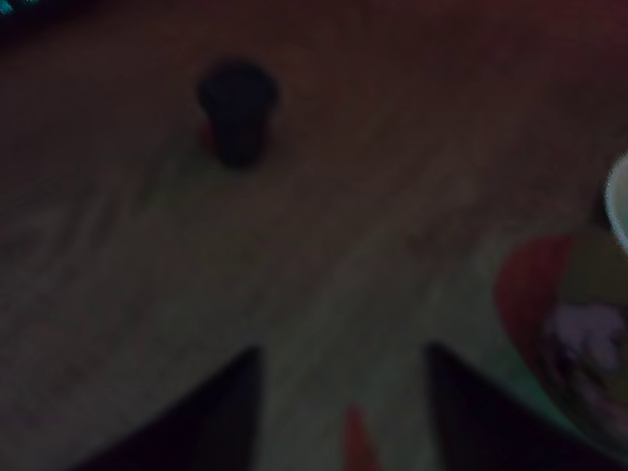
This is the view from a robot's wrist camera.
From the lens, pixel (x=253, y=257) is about 26.8 centimeters away.
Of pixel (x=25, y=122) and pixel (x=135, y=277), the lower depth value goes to pixel (x=135, y=277).
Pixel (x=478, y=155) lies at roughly 33.2 centimeters from the camera.
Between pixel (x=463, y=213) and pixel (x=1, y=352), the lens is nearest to pixel (x=1, y=352).
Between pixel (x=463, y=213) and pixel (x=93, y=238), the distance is 17.6 centimeters.
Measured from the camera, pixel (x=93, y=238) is 27.5 centimeters away.
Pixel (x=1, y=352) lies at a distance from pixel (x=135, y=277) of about 5.7 centimeters.
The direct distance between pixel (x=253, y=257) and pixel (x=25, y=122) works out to 17.2 centimeters.
